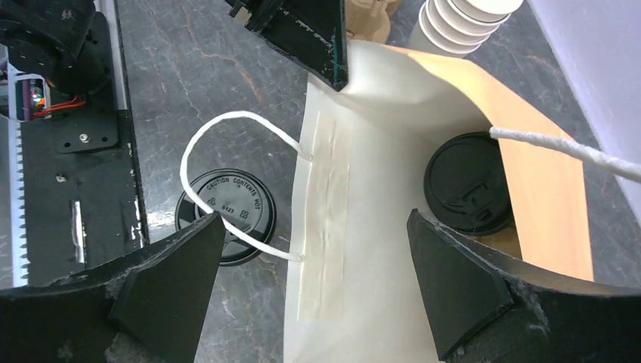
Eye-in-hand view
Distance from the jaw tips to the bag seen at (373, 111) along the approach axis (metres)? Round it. 0.13 m
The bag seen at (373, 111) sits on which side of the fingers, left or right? Right
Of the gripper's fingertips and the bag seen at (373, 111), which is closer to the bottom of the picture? The gripper's fingertips
